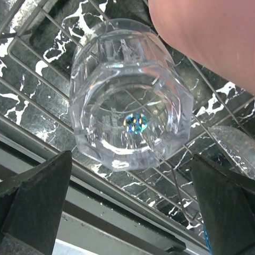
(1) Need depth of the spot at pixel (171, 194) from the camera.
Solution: I'd estimate 12.5 in.
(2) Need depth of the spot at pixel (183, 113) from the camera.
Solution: I'd estimate 4.4 in.
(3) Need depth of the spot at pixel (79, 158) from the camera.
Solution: I'd estimate 10.5 in.
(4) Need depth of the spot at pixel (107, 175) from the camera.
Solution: I'd estimate 11.3 in.
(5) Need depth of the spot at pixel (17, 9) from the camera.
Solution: I'd estimate 6.9 in.
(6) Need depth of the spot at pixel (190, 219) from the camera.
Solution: I'd estimate 14.0 in.
